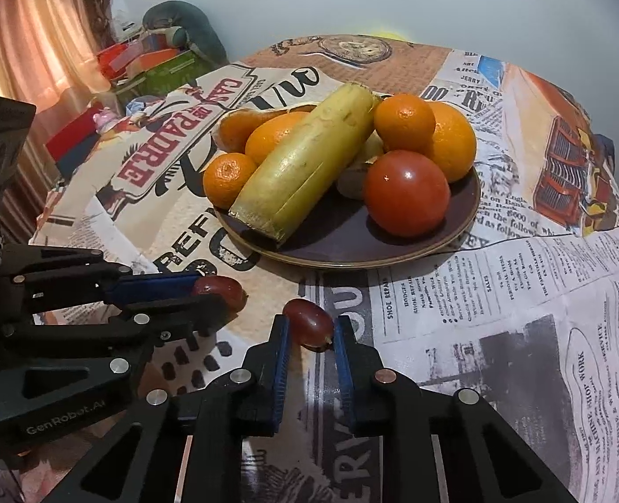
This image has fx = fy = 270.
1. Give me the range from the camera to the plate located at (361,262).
Estimated at 12.7 cm.
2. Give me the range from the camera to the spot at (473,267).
Estimated at 14.0 cm.
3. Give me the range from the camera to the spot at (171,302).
Estimated at 11.1 cm.
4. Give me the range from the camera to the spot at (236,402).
Estimated at 6.8 cm.
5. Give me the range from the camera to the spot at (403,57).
Estimated at 36.5 cm.
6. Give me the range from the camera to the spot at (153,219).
Estimated at 20.5 cm.
